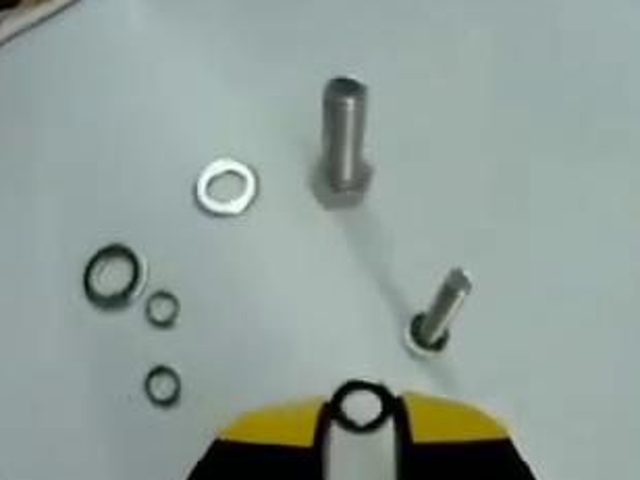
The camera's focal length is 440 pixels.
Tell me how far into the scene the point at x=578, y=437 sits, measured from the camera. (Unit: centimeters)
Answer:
The depth is 16.1 centimeters.
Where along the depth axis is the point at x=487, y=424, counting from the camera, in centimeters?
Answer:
Depth: 8.5 centimeters.
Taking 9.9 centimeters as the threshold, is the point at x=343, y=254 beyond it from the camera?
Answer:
Yep
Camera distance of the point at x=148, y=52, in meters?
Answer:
Maybe 0.302 meters.
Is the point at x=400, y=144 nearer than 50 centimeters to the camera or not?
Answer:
Yep
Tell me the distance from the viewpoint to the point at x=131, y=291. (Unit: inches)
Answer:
Its depth is about 8.0 inches.
